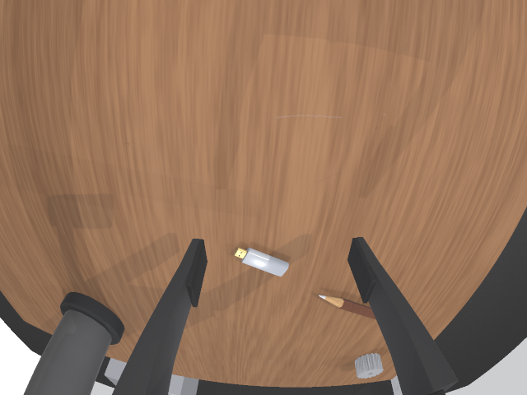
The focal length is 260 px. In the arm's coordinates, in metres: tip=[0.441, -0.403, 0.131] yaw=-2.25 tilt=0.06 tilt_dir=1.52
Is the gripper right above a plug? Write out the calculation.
Plug: at (262, 261)
Going straight down, the gripper lands at: (278, 218)
Offset right in the image ~ -0.010 m
Offset up in the image ~ -0.034 m
Image right, in the arm's axes = (cos(yaw), sin(yaw)) = (cos(-2.25), sin(-2.25)) = (-0.628, -0.778)
Image up, in the arm's axes = (-sin(yaw), cos(yaw)) = (0.778, -0.628)
Move = offset right * image right + offset up * image up = -0.010 * (-0.628, -0.778) + (-0.034) * (0.778, -0.628) = (-0.020, 0.029) m
Goal = tip + move = (0.441, -0.403) + (-0.020, 0.029) = (0.421, -0.374) m
Distance to move = sqrt((-0.020)**2 + 0.029**2) = 0.035 m
Lined up (within 0.02 m)? 0.035 >= 0.02, so no
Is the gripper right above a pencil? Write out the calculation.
Pencil: at (350, 306)
Going straight down, the gripper lands at: (278, 218)
Offset right in the image ~ 0.068 m
Offset up in the image ~ -0.089 m
Image right, in the arm's axes = (cos(yaw), sin(yaw)) = (cos(-2.25), sin(-2.25)) = (-0.628, -0.778)
Image up, in the arm's axes = (-sin(yaw), cos(yaw)) = (0.778, -0.628)
Move = offset right * image right + offset up * image up = 0.068 * (-0.628, -0.778) + (-0.089) * (0.778, -0.628) = (-0.112, 0.003) m
Goal = tip + move = (0.441, -0.403) + (-0.112, 0.003) = (0.329, -0.400) m
Distance to move = sqrt((-0.112)**2 + 0.003**2) = 0.112 m
Lined up (within 0.02 m)? 0.112 >= 0.02, so no
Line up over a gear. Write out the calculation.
Gear: at (368, 365)
Going straight down, the gripper lands at: (278, 218)
Offset right in the image ~ 0.125 m
Offset up in the image ~ -0.217 m
Image right, in the arm's axes = (cos(yaw), sin(yaw)) = (cos(-2.25), sin(-2.25)) = (-0.628, -0.778)
Image up, in the arm's axes = (-sin(yaw), cos(yaw)) = (0.778, -0.628)
Move = offset right * image right + offset up * image up = 0.125 * (-0.628, -0.778) + (-0.217) * (0.778, -0.628) = (-0.247, 0.039) m
Goal = tip + move = (0.441, -0.403) + (-0.247, 0.039) = (0.194, -0.364) m
Distance to move = sqrt((-0.247)**2 + 0.039**2) = 0.250 m
Already lined up (within 0.02 m)? 0.250 >= 0.02, so no
